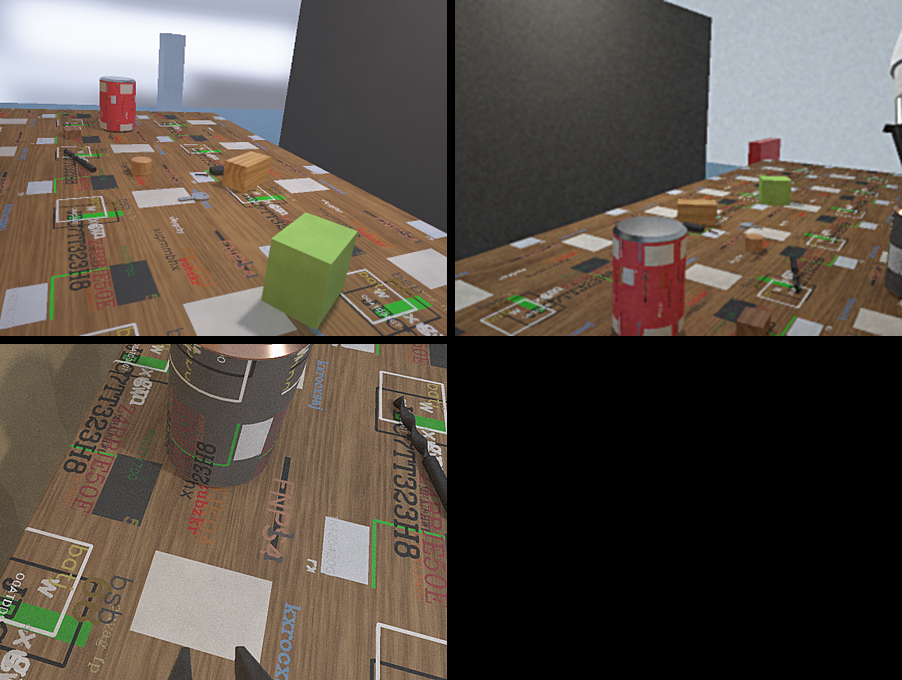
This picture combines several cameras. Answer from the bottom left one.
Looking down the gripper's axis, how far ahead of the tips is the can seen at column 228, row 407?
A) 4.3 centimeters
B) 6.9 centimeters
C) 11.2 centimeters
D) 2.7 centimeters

C)

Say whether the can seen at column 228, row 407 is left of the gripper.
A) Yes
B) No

B)

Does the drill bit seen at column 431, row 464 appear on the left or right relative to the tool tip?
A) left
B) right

B)

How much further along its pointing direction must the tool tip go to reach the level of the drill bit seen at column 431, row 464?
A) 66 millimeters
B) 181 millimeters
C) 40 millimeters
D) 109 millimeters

B)

